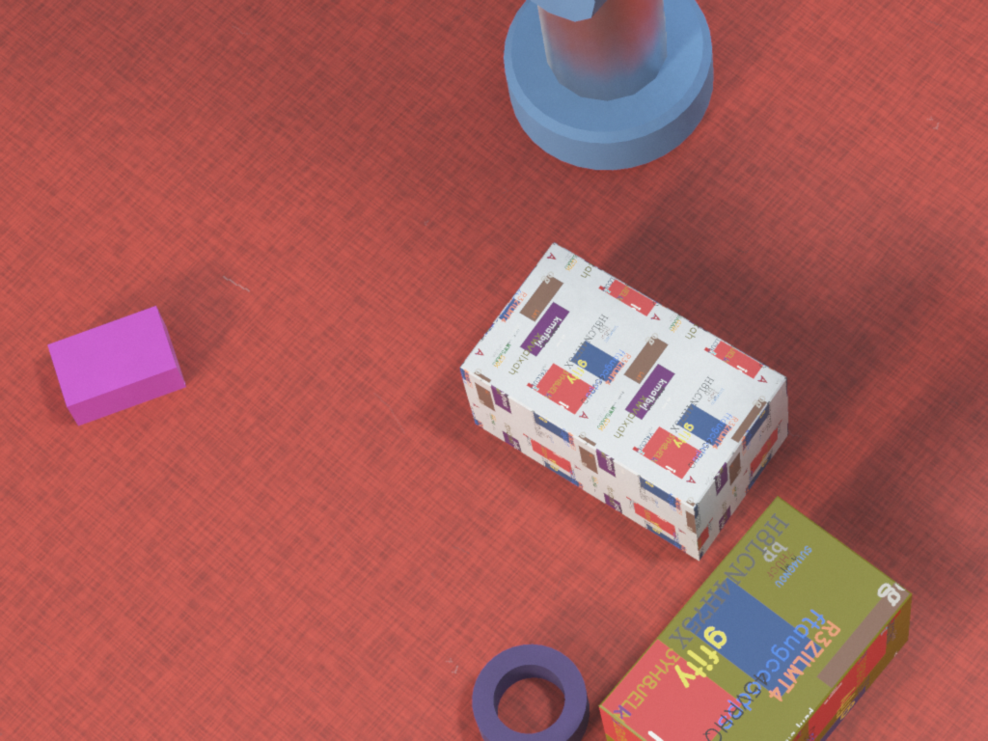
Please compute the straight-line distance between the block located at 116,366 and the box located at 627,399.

Straight-line distance, the block located at 116,366 to the box located at 627,399: 25cm.

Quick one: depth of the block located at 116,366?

From the lens, the block located at 116,366 is about 134cm away.

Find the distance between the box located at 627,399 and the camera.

Relative to the camera, the box located at 627,399 sits at a depth of 126cm.

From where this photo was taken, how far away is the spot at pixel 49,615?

The spot at pixel 49,615 sits 132cm from the camera.

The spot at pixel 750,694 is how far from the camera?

From the viewpoint of this photo, the spot at pixel 750,694 is 120cm away.

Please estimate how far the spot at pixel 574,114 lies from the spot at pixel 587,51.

The straight-line distance between the spot at pixel 574,114 and the spot at pixel 587,51 is 5cm.

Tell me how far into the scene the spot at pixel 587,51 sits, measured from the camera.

The distance between the camera and the spot at pixel 587,51 comes out to 132cm.

